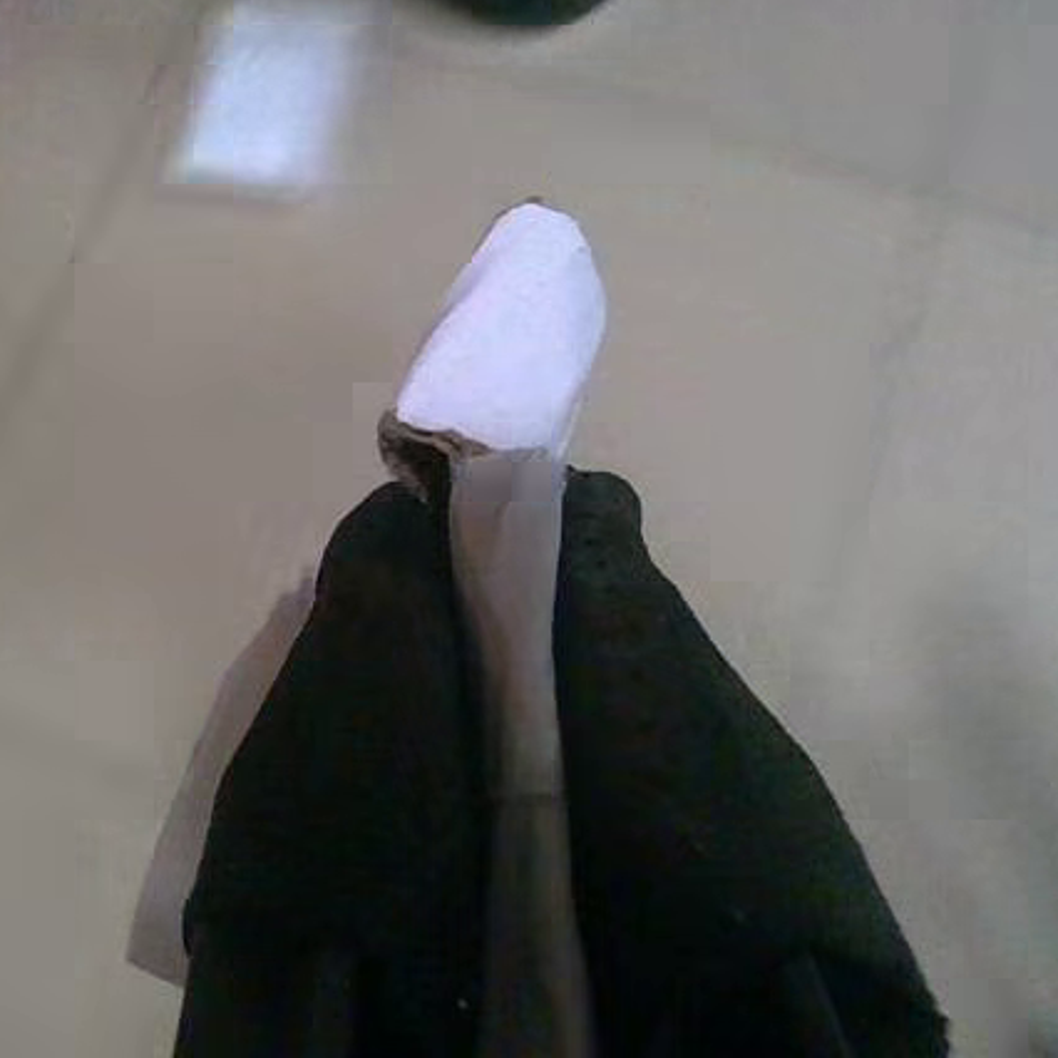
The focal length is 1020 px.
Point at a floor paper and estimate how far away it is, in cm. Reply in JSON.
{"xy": [266, 95], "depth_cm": 76.5}
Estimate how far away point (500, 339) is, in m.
0.087
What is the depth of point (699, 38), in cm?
78.4
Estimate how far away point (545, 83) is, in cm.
77.8
